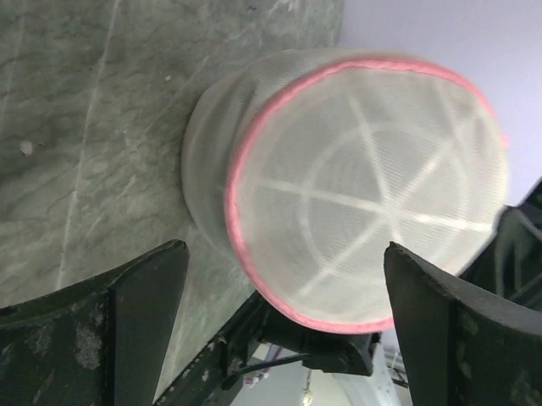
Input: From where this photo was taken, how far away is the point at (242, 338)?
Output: 420 mm
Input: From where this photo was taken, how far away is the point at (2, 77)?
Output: 156 mm
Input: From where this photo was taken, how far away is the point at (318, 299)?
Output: 201 mm
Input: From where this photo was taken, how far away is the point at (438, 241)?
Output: 192 mm
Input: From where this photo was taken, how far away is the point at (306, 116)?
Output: 178 mm
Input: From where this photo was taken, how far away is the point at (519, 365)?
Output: 55 mm
